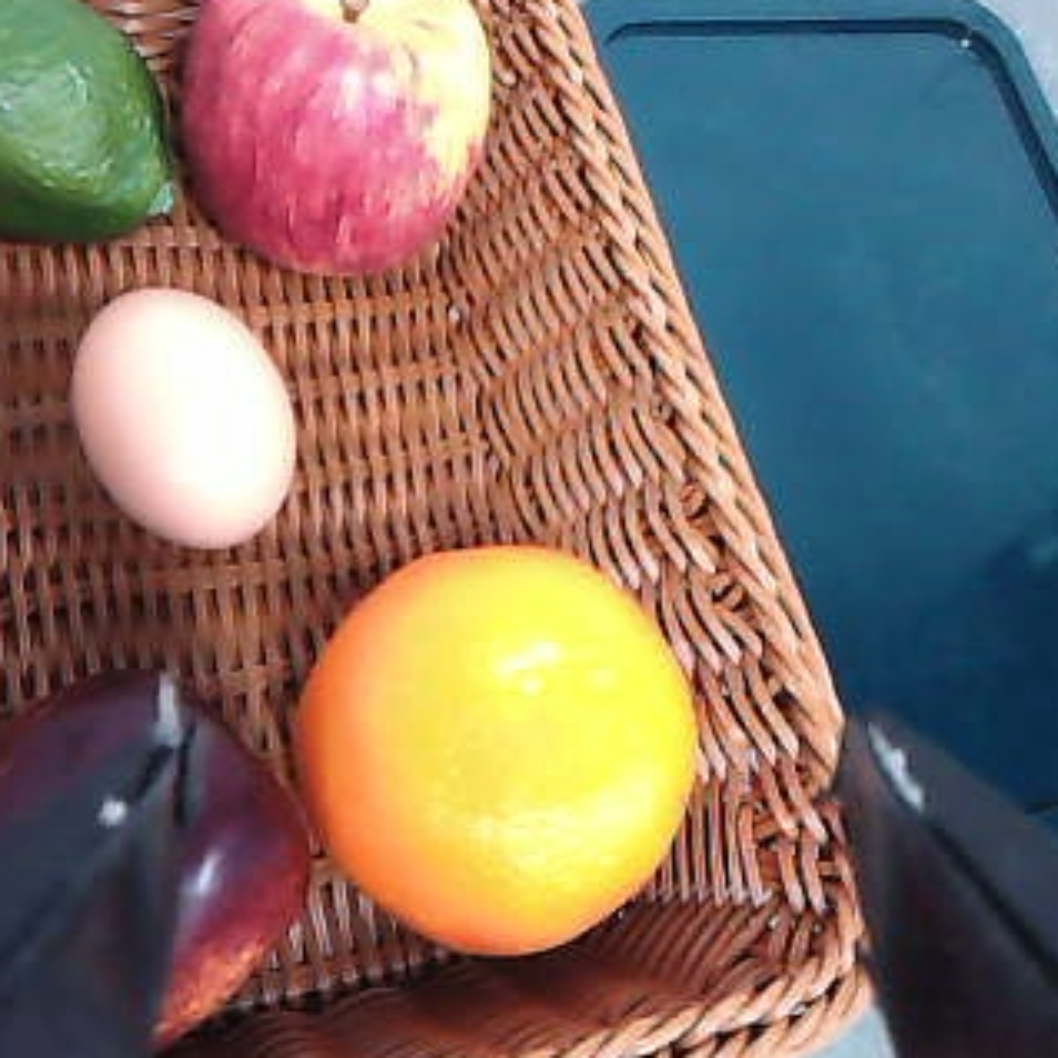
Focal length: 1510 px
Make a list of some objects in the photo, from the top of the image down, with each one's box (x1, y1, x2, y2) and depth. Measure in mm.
brown egg: [70, 289, 296, 549]; 308 mm
orange fruit: [296, 546, 699, 955]; 272 mm

